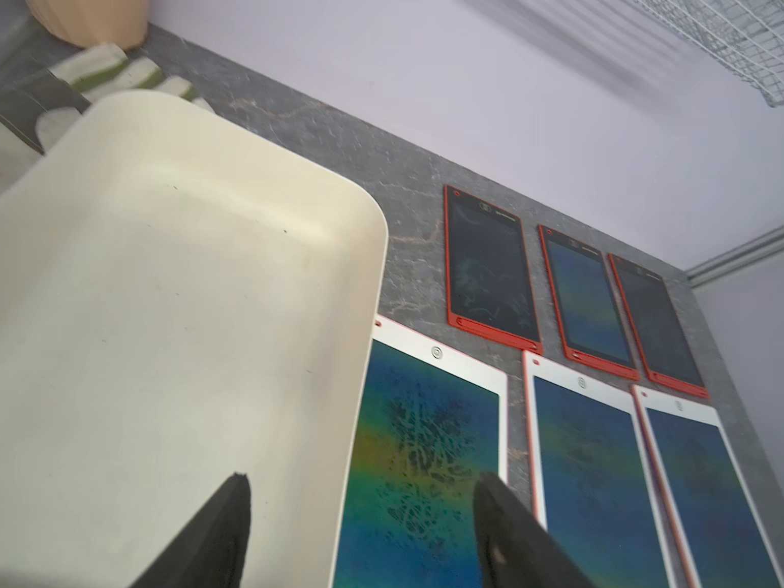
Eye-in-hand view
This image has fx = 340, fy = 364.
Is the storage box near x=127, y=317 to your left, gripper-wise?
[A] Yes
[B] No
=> [A] Yes
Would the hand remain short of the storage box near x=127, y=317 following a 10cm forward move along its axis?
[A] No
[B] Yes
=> [B] Yes
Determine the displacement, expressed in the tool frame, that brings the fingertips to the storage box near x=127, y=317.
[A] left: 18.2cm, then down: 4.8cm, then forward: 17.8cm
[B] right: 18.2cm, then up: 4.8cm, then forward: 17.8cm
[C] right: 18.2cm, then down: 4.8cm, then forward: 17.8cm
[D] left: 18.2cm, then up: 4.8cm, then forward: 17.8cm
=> [A] left: 18.2cm, then down: 4.8cm, then forward: 17.8cm
